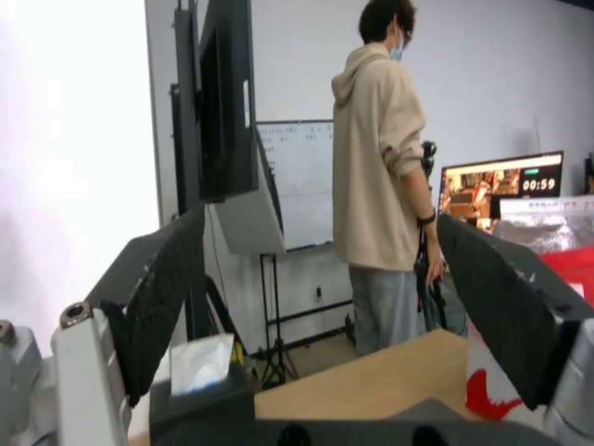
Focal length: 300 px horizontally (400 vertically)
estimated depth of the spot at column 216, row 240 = 9.8 feet.
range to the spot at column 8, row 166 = 2.0 feet.
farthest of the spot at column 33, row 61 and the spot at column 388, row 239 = The spot at column 388, row 239.
